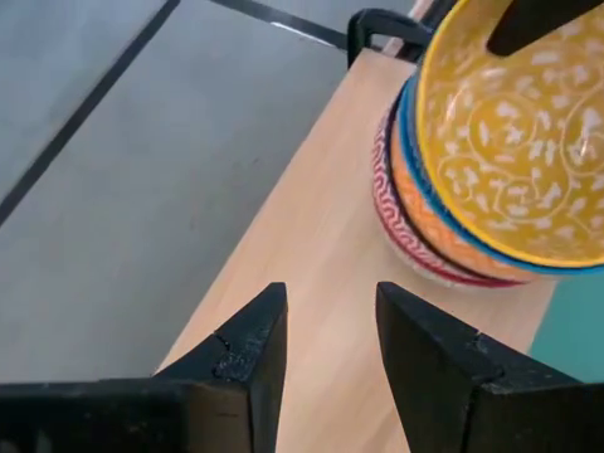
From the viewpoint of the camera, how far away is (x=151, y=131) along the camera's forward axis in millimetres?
1564

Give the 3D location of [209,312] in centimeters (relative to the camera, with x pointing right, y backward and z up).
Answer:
(-6.4, -27.7, -5.9)

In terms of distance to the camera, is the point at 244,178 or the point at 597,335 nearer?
the point at 597,335

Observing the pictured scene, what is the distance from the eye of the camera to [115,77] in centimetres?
174.1

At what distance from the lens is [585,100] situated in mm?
186

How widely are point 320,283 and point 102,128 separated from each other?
1.639 metres

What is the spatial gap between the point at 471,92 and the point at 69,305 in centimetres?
148.1

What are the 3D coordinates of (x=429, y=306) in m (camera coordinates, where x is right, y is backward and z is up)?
(0.028, -0.089, -0.018)

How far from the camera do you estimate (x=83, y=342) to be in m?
1.286

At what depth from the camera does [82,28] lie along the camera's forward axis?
190.3cm

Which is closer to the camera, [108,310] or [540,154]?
[540,154]

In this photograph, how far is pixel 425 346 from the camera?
0.074 metres

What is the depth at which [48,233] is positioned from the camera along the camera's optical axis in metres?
1.485

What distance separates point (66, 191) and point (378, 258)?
1599 millimetres

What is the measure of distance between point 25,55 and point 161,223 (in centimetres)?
126.5

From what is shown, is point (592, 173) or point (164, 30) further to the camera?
point (164, 30)

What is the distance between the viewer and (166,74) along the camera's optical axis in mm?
1666

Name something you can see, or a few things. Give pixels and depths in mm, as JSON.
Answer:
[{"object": "red-patterned bowl", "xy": [393, 206], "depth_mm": 199}]
